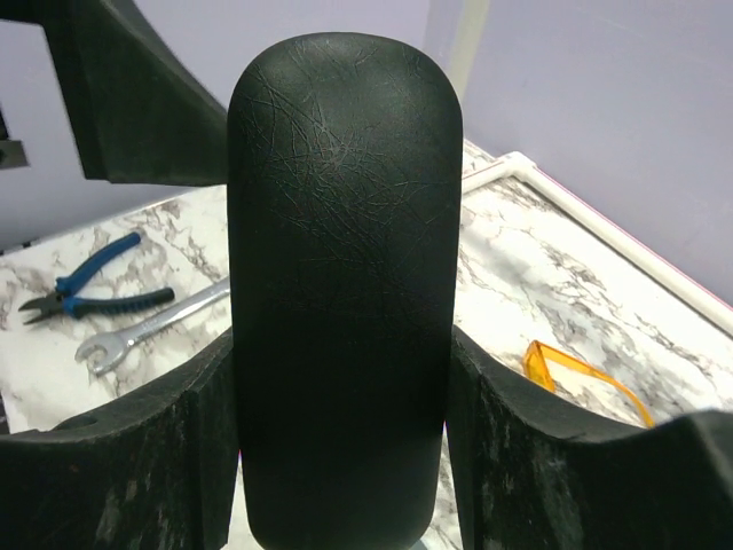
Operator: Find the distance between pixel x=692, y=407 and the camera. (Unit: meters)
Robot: approx. 0.472m
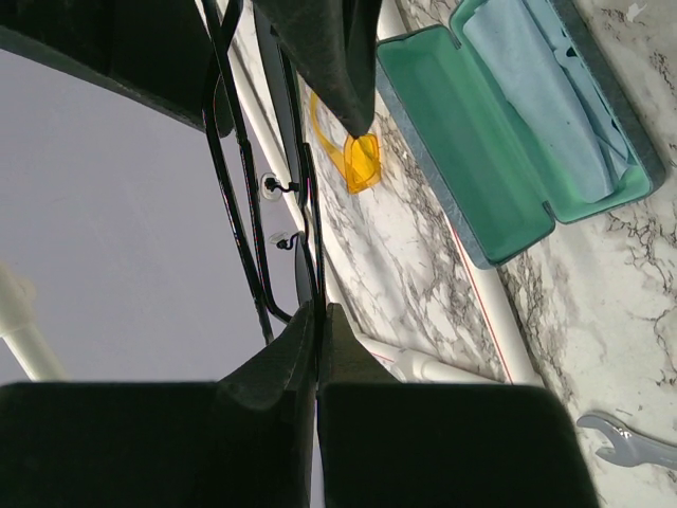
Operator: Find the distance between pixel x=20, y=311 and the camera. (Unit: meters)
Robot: approx. 0.376m
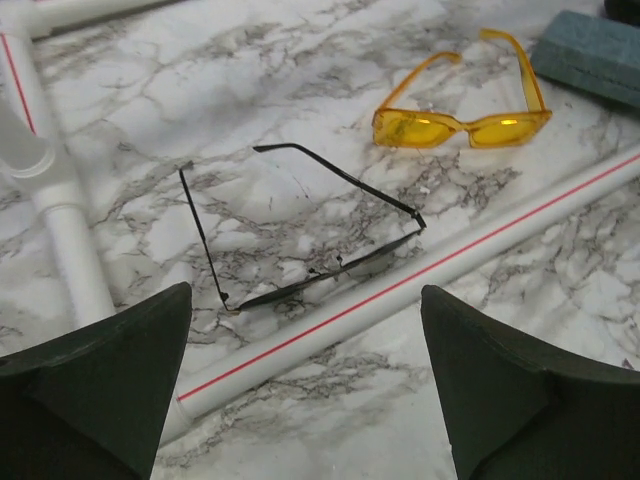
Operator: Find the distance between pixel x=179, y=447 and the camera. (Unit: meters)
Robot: approx. 0.244m
